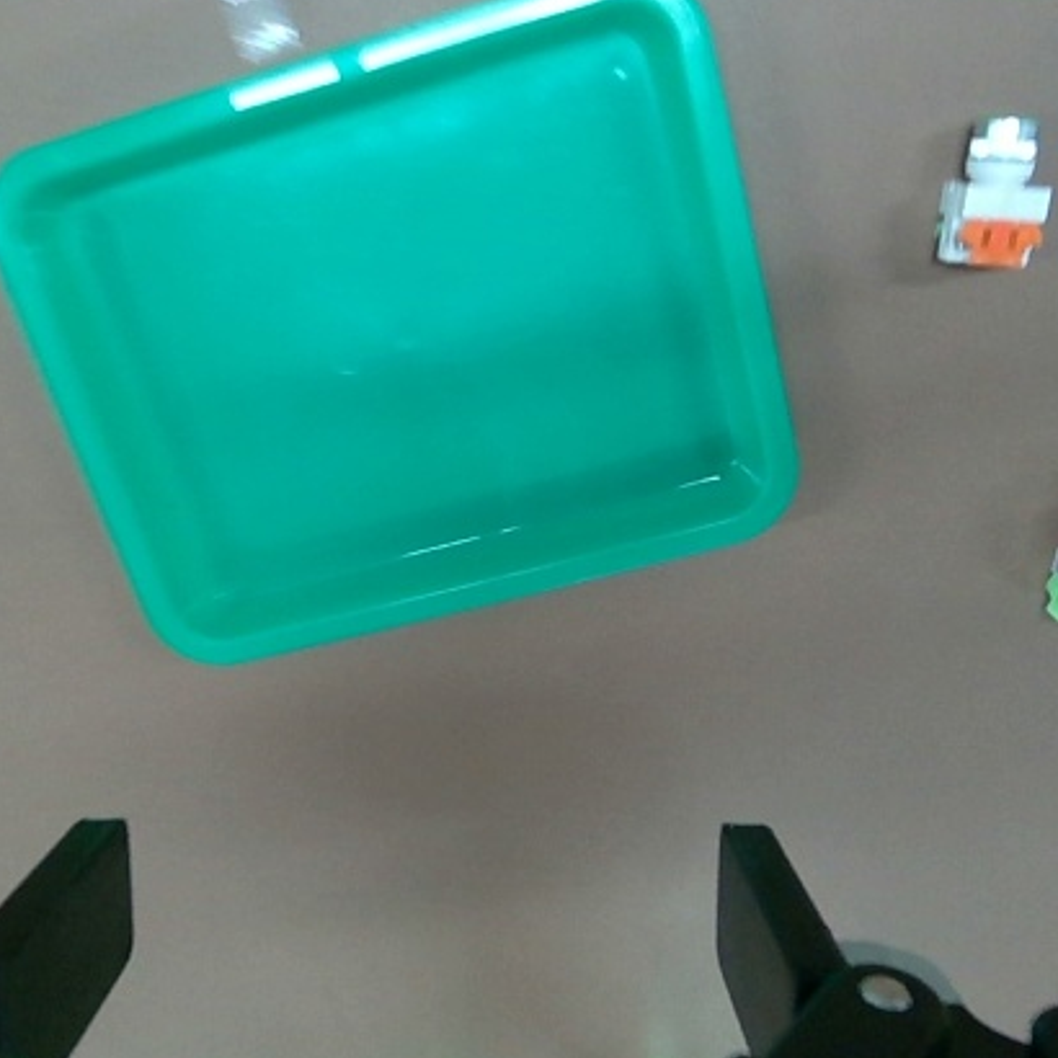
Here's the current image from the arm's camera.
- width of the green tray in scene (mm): 323
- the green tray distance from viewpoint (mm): 474
